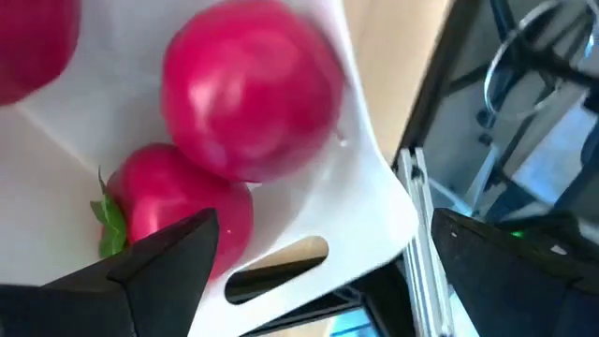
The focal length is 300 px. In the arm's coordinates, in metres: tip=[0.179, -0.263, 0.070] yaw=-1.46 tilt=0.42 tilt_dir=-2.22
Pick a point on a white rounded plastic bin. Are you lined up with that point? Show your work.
White rounded plastic bin: pixel (73, 129)
Where the gripper would land: (273, 121)
Offset right in the picture ≈ -0.097 m
Offset up in the picture ≈ 0.013 m (as if seen from straight overhead; perspective puts the point's pixel below the landing spot)
Picture right, in the arm's axes = (cos(yaw), sin(yaw)) = (cos(-1.46), sin(-1.46)) = (0.111, -0.994)
Picture up, in the arm's axes = (-sin(yaw), cos(yaw)) = (0.994, 0.111)
Move = offset right × picture right + offset up × picture up = -0.097 × (0.111, -0.994) + 0.013 × (0.994, 0.111) = (0.002, 0.098) m
New position = tip + move = (0.179, -0.263) + (0.002, 0.098) = (0.181, -0.165) m
Length of the move = √(0.002² + 0.098²) = 0.098 m
Lined up (within 0.02 m)? 0.098 ≥ 0.02, so no
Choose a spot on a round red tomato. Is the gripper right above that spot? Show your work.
Round red tomato: pixel (255, 80)
Where the gripper would land: (273, 121)
Offset right in the picture ≈ -0.017 m
Offset up in the picture ≈ 0.046 m
Picture right, in the arm's axes = (cos(yaw), sin(yaw)) = (cos(-1.46), sin(-1.46)) = (0.111, -0.994)
Picture up, in the arm's axes = (-sin(yaw), cos(yaw)) = (0.994, 0.111)
Move = offset right × picture right + offset up × picture up = -0.017 × (0.111, -0.994) + 0.046 × (0.994, 0.111) = (0.044, 0.022) m
New position = tip + move = (0.179, -0.263) + (0.044, 0.022) = (0.223, -0.241) m
Length of the move = √(0.044² + 0.022²) = 0.049 m
Lined up (within 0.02 m)? 0.049 ≥ 0.02, so no
